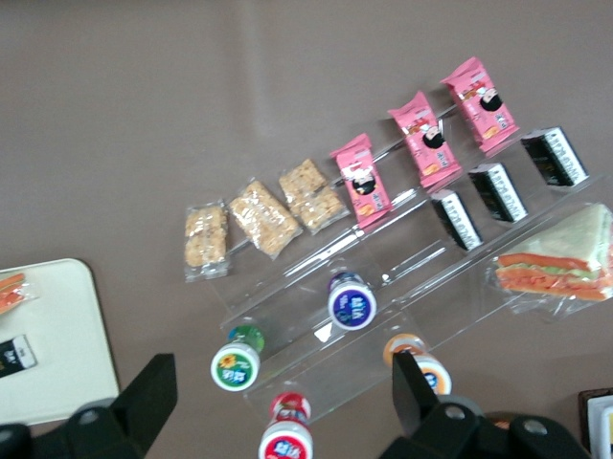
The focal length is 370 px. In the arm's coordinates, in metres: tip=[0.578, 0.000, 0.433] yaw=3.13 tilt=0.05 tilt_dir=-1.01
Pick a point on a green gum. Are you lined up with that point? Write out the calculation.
Green gum: pixel (236, 364)
Where the gripper would land: (314, 239)
Error right in the picture ≈ -0.092 m
Error up in the picture ≈ -0.128 m
Picture right, in the arm's axes = (cos(yaw), sin(yaw)) = (cos(3.13), sin(3.13)) = (-1.000, 0.012)
Picture up, in the arm's axes = (-sin(yaw), cos(yaw)) = (-0.012, -1.000)
Move = error right * picture right + error up * picture up = -0.092 * (-1.000, 0.012) + (-0.128) * (-0.012, -1.000) = (0.094, 0.127) m
New position = tip + move = (0.578, 0.000) + (0.094, 0.127) = (0.672, 0.127) m
Distance to move = sqrt(0.094^2 + 0.127^2) = 0.158 m
Lined up (within 0.02 m)? 0.158 >= 0.02, so no
